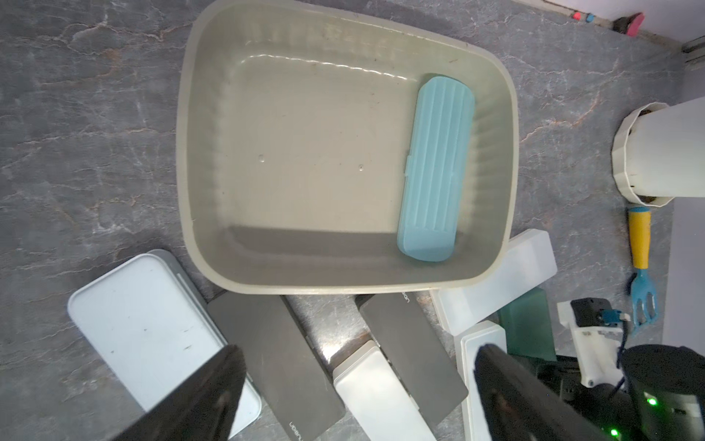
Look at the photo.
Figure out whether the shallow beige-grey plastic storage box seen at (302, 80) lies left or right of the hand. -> Left.
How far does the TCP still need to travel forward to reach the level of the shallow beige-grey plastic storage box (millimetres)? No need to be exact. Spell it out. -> Two hundred sixty-eight millimetres.
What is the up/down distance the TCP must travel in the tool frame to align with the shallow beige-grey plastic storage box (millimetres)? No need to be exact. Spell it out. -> Ninety-one millimetres up.
